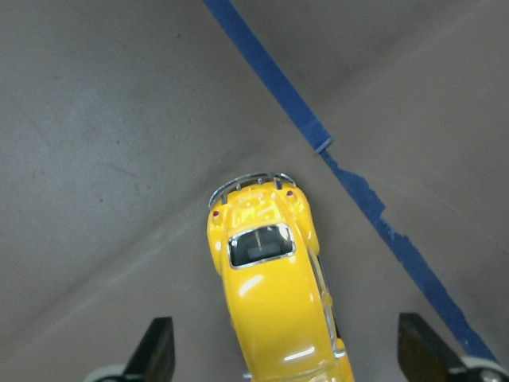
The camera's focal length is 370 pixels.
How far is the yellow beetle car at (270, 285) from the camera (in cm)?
15.3
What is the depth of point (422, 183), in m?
0.177
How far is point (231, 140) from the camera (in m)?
0.180
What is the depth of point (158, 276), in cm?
18.9
